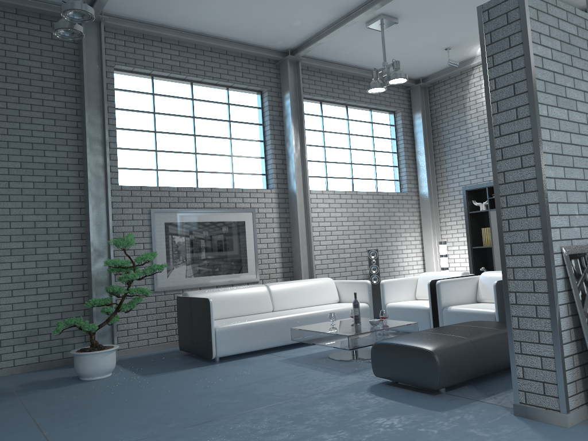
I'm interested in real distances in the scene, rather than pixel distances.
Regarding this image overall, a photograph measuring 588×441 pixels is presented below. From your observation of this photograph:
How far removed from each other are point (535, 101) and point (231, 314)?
4.03 meters

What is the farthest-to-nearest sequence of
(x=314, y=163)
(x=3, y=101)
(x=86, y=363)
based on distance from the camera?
(x=314, y=163), (x=3, y=101), (x=86, y=363)

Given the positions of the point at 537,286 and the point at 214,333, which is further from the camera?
the point at 214,333

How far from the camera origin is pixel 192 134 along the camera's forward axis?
691 centimetres

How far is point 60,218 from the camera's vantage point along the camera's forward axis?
5.68 metres

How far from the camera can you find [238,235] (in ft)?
22.7

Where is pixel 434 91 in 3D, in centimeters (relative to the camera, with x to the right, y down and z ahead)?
(250, -231, 907)

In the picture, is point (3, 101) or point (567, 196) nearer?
point (567, 196)

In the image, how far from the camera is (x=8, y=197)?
5.40 metres

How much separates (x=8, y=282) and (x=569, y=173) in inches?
207

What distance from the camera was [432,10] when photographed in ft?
21.1

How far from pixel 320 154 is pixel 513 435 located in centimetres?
593

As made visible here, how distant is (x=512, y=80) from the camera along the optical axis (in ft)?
9.84

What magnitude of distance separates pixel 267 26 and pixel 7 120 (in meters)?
3.28

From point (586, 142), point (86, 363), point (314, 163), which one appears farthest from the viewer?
point (314, 163)

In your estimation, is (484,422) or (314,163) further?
(314,163)

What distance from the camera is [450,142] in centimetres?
880

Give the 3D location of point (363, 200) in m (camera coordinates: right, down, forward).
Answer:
(1.14, -0.33, 8.34)

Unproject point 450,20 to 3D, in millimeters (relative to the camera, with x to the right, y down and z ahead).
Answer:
(2081, -2654, 6773)

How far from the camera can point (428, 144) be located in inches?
357

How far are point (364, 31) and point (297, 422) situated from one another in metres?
5.46

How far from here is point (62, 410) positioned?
378 cm

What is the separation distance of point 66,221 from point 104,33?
7.69 ft
